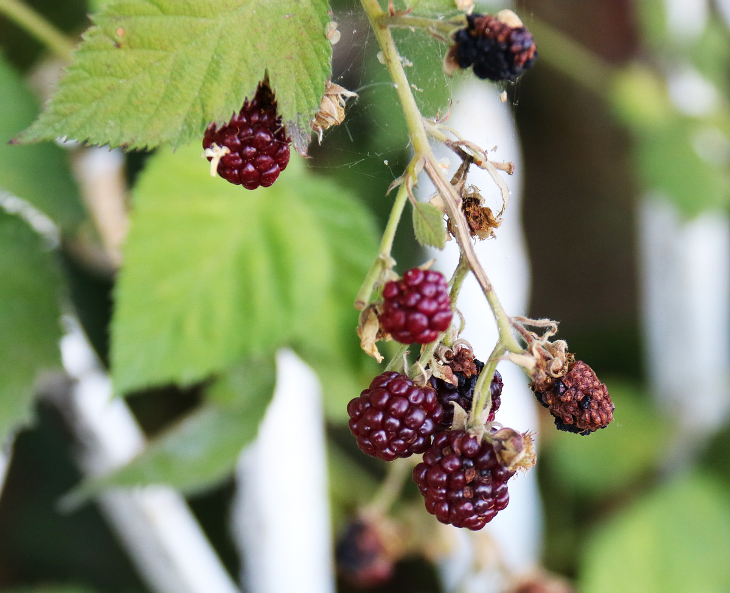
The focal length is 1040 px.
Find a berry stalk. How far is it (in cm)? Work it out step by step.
Pixel: (387, 237)
Edges: (361, 310), (416, 157)
Size in pixels = √((416 − 361)² + (310 − 157)²) = 163 px
True size ≈ 2.9 cm
Depth = focal length × true size / size in pixels = 1040 × 2.9 / 163 = 18.5 cm
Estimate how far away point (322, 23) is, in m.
0.185
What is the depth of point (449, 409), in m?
0.202
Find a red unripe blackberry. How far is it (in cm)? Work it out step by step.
Pixel: (252, 143)
Edges: (243, 185), (264, 84)
Size in pixels = √((264 − 243)² + (185 − 84)²) = 103 px
True size ≈ 1.9 cm
Depth = focal length × true size / size in pixels = 1040 × 1.9 / 103 = 19.2 cm
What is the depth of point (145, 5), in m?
0.187
